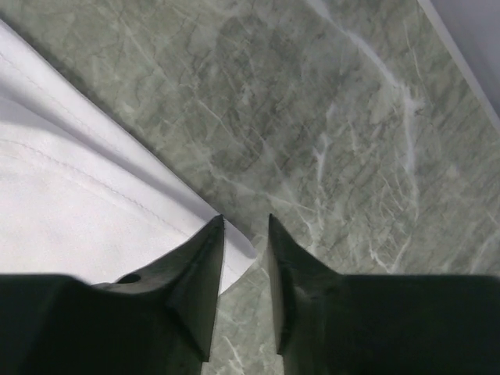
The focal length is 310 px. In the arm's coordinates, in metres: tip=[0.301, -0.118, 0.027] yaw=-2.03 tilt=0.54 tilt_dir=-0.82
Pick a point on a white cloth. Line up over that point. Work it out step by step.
White cloth: pixel (92, 208)
Where the gripper would land: (239, 208)
Offset right in the image ≈ -0.072 m
Offset up in the image ≈ 0.007 m
Image right, in the arm's axes = (cos(yaw), sin(yaw)) = (cos(-2.03), sin(-2.03)) = (-0.443, -0.896)
Image up, in the arm's axes = (-sin(yaw), cos(yaw)) = (0.896, -0.443)
Move = offset right × image right + offset up × image up = -0.072 × (-0.443, -0.896) + 0.007 × (0.896, -0.443) = (0.038, 0.061) m
Target = tip + move = (0.301, -0.118) + (0.038, 0.061) = (0.339, -0.057) m
Length of the move = √(0.038² + 0.061²) = 0.072 m
Lined up to begin with (within 0.02 m)? 0.072 ≥ 0.02, so no
